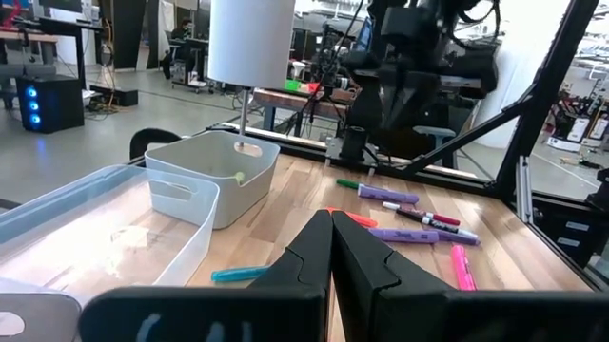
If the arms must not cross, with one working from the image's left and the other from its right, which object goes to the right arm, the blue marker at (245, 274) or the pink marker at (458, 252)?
the pink marker
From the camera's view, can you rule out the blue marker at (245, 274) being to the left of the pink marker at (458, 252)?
no
